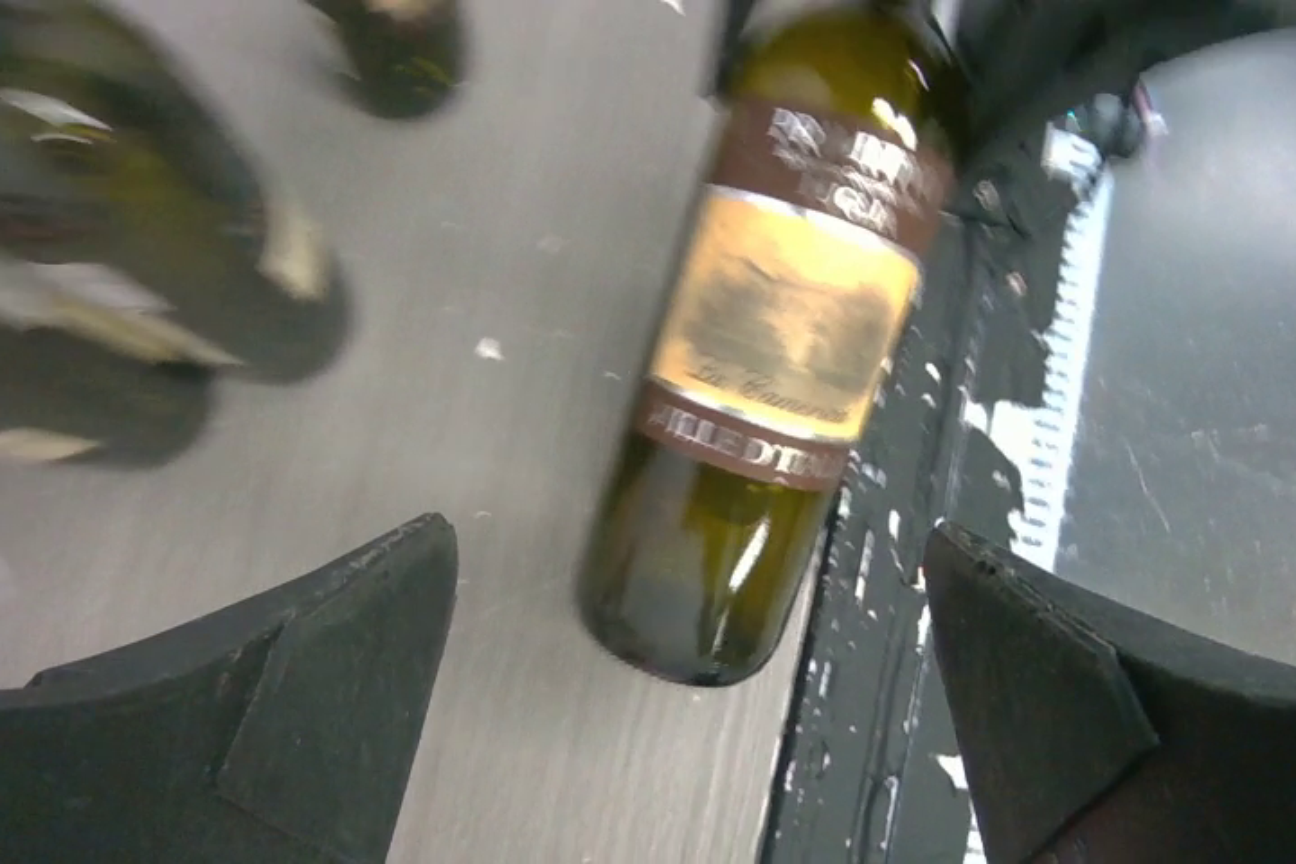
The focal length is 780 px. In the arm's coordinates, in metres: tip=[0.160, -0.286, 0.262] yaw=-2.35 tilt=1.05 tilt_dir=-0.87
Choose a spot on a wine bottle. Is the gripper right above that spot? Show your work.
Wine bottle: pixel (411, 63)
Going straight down, the gripper lands at: (647, 544)
Gap right in the image ≈ -0.105 m
Gap up in the image ≈ 0.226 m
Image right, in the arm's axes = (cos(yaw), sin(yaw)) = (cos(-2.35), sin(-2.35)) = (-0.703, -0.711)
Image up, in the arm's axes = (-sin(yaw), cos(yaw)) = (0.711, -0.703)
Move = gap right × image right + gap up × image up = -0.105 × (-0.703, -0.711) + 0.226 × (0.711, -0.703) = (0.235, -0.084) m
Target = tip + move = (0.160, -0.286) + (0.235, -0.084) = (0.395, -0.370) m
Distance to move = √(0.235² + (-0.084)²) = 0.250 m
Lined up (within 0.02 m)? 0.250 ≥ 0.02, so no
